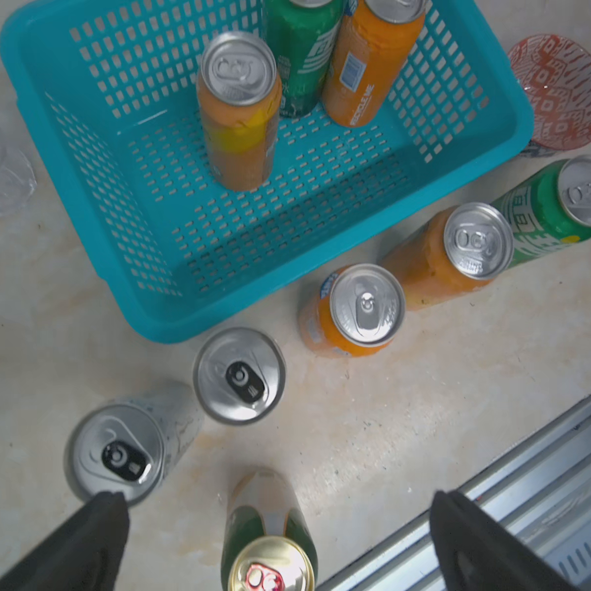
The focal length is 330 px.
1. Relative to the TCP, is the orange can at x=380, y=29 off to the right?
yep
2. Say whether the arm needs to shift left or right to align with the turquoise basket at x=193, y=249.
left
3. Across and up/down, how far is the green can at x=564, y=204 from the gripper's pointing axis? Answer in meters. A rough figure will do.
right 0.22, up 0.04
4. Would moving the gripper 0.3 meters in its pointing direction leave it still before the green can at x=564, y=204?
nope
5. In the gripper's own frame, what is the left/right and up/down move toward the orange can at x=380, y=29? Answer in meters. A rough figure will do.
right 0.09, up 0.15
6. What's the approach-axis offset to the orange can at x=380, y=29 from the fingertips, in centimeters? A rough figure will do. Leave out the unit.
25
